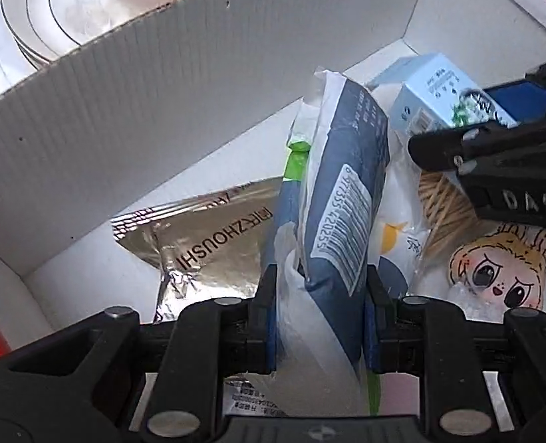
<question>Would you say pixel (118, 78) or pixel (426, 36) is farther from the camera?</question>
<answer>pixel (426, 36)</answer>
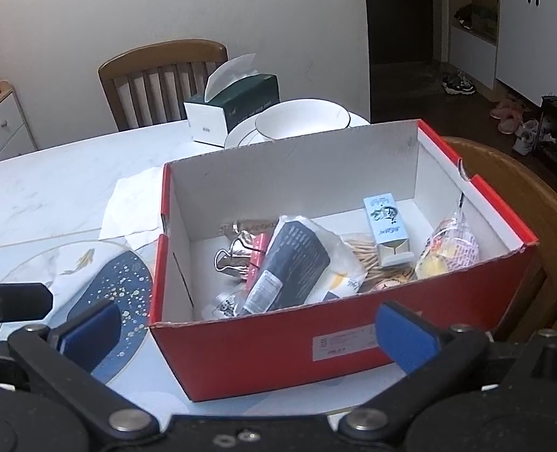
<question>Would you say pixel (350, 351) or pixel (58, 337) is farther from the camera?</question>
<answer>pixel (350, 351)</answer>
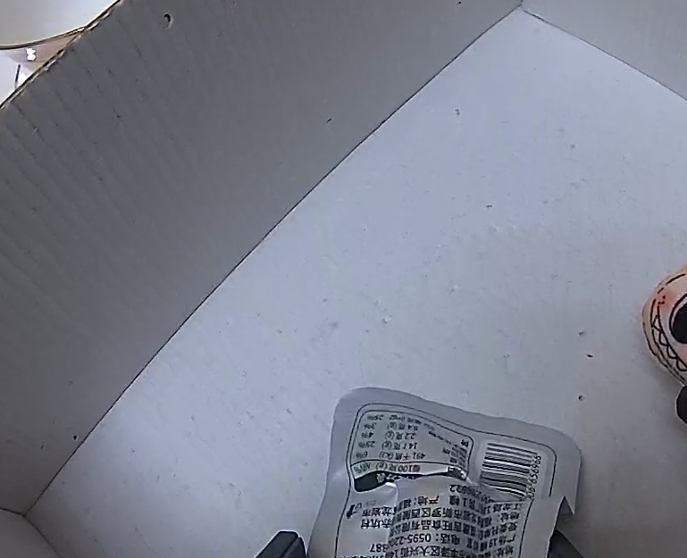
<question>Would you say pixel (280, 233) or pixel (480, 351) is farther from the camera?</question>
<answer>pixel (280, 233)</answer>
